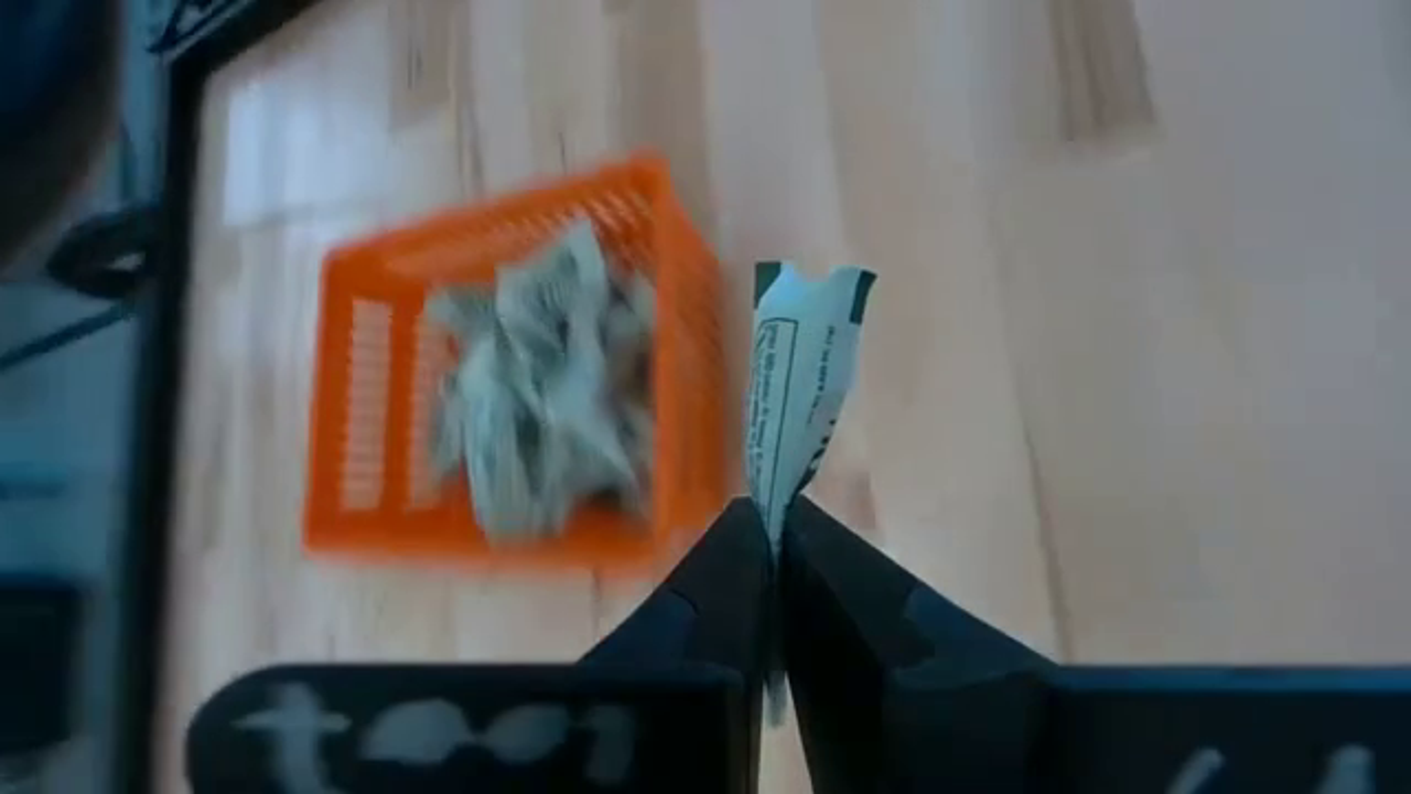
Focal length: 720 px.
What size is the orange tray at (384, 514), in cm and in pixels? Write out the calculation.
Physical span ≈ 11.3 cm
Edge pixels: (514, 195), (514, 563)
Span in pixels = 563 - 195 = 368 px
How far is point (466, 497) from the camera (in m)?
0.280
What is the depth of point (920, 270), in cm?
21.1
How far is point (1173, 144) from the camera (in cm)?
18.2
